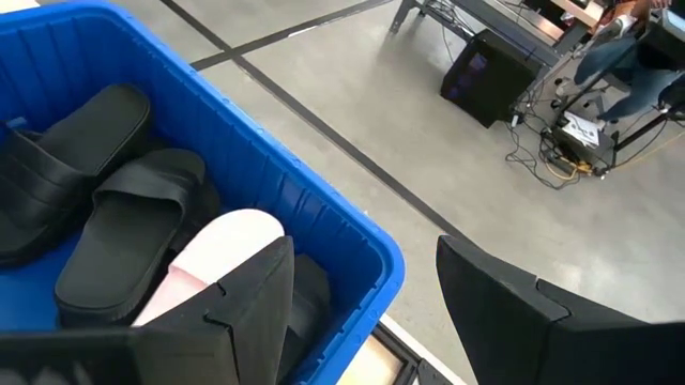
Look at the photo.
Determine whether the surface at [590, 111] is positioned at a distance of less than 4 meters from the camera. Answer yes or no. Yes
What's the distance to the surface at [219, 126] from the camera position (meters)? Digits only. 0.47
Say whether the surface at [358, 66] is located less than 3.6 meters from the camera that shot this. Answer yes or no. Yes
